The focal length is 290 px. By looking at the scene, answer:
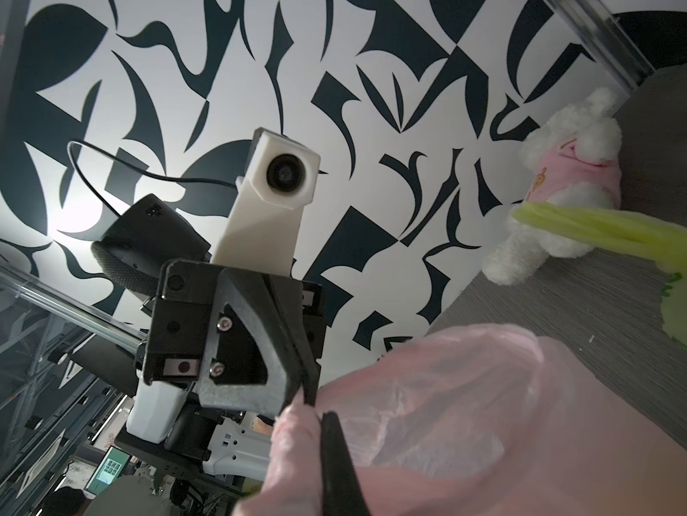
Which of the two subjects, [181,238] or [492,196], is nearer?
[181,238]

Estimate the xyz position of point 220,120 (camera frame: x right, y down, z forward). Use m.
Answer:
(-0.237, -0.245, 0.543)

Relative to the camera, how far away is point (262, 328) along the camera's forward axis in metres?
0.117

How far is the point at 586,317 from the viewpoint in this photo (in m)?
0.395

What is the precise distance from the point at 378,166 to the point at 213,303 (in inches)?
20.10

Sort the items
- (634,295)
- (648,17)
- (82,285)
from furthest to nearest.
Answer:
(82,285) → (648,17) → (634,295)

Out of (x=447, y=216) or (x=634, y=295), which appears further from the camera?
(x=447, y=216)

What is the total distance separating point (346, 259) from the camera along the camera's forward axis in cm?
66.8

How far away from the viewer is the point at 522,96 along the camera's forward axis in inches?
22.48

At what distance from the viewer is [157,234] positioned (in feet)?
0.660

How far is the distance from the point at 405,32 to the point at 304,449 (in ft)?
2.030

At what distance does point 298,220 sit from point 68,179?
672 millimetres

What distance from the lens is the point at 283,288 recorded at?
5.97 inches

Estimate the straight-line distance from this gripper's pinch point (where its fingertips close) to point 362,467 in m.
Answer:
0.054

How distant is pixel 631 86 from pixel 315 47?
565 mm

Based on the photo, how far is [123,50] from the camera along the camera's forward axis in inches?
19.41

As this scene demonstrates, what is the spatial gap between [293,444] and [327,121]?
56.6 cm

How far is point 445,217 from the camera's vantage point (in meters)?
0.649

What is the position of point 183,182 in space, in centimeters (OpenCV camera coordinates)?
(-33.1, -14.4, 57.8)

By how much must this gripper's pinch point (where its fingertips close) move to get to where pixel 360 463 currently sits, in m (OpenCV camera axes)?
(0.012, 0.043, 0.048)

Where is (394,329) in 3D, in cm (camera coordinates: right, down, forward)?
(12.8, 17.1, 74.6)

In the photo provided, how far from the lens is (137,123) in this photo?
53.4 cm

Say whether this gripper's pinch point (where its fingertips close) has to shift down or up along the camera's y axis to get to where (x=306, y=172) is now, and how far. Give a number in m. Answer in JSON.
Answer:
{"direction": "up", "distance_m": 0.094}

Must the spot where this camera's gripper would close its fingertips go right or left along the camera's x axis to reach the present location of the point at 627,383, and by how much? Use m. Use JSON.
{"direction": "right", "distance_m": 0.311}

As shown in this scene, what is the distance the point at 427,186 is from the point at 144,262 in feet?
1.800

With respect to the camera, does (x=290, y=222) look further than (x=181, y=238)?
No

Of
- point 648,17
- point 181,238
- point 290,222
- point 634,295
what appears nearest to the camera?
point 290,222
